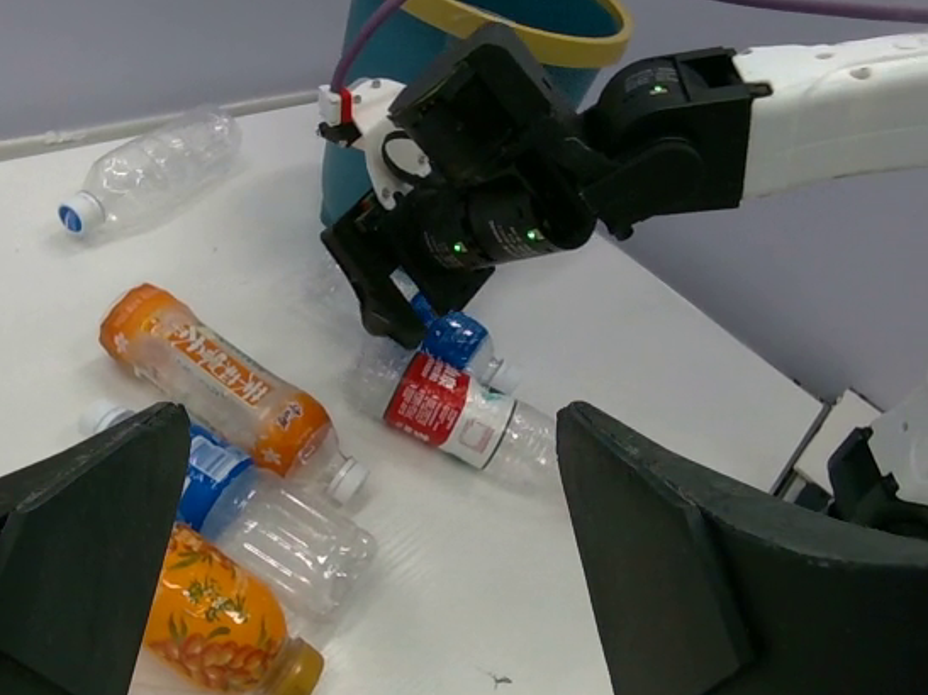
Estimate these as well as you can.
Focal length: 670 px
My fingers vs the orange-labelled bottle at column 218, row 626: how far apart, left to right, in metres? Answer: left by 0.088 m
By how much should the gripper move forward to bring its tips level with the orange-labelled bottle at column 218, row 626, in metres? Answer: approximately 0.017 m
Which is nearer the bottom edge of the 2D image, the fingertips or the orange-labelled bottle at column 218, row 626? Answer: the orange-labelled bottle at column 218, row 626
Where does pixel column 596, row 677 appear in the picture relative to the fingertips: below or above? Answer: below
